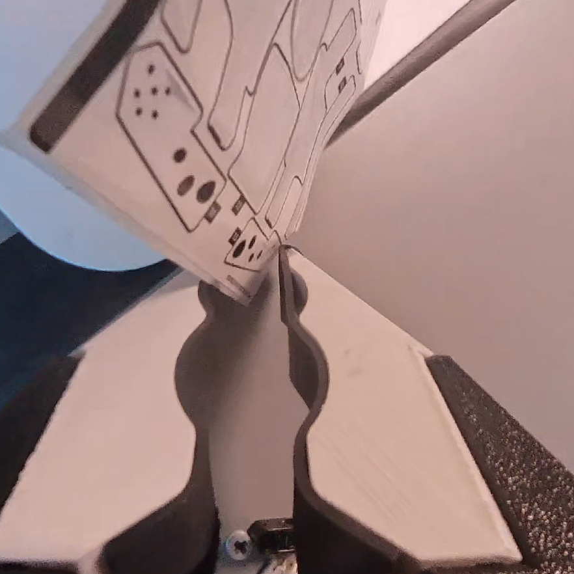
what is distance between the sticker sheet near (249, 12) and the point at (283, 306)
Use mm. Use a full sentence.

The real-world distance between the sticker sheet near (249, 12) and the point at (283, 306) is approximately 71 mm.

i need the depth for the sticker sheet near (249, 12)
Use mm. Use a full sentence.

In this image, the depth of the sticker sheet near (249, 12) is roughly 85 mm.

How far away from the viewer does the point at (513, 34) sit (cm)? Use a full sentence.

In camera coordinates, the point at (513, 34) has a depth of 19.2 cm.

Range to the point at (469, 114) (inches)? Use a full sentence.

From where the picture was taken, the point at (469, 114) is about 7.3 in away.

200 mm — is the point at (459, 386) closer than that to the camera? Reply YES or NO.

YES.

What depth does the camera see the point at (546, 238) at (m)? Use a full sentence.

Relative to the camera, the point at (546, 238) sits at a depth of 0.194 m.

